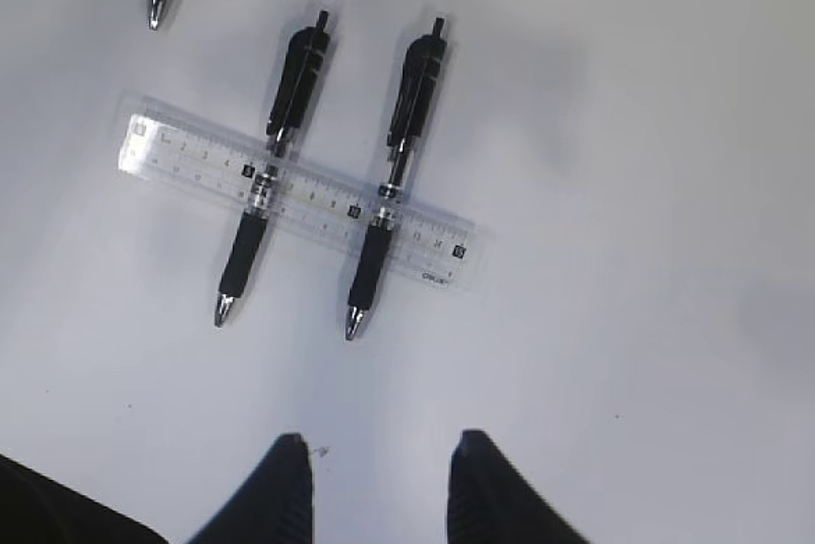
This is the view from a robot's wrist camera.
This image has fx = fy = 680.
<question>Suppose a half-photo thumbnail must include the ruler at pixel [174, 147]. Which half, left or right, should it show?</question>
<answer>left</answer>
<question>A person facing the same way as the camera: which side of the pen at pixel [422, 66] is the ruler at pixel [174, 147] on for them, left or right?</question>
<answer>left</answer>
